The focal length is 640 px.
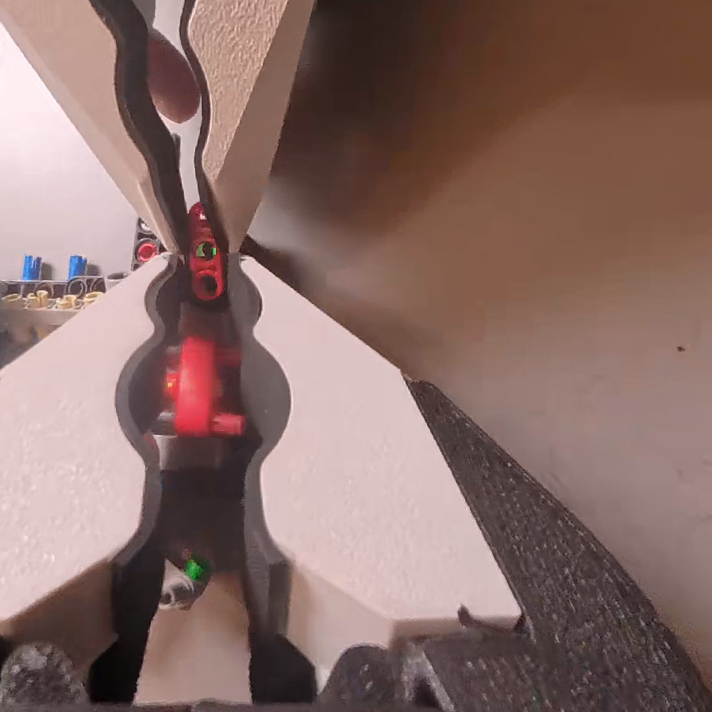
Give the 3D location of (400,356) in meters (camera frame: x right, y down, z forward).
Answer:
(0.008, -0.001, 0.168)

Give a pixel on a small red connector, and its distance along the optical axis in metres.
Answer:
(205, 251), 0.139 metres

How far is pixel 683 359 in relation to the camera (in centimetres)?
16.2

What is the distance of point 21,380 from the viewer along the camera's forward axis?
0.086 metres

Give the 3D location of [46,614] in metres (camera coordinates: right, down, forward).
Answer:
(-0.032, 0.026, 0.061)

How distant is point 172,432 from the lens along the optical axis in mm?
134

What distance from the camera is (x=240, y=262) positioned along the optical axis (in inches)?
4.88

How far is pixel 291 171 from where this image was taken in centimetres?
17.3

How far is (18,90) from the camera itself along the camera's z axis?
183mm

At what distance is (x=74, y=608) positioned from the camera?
0.063 metres

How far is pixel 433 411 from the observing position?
9.6cm
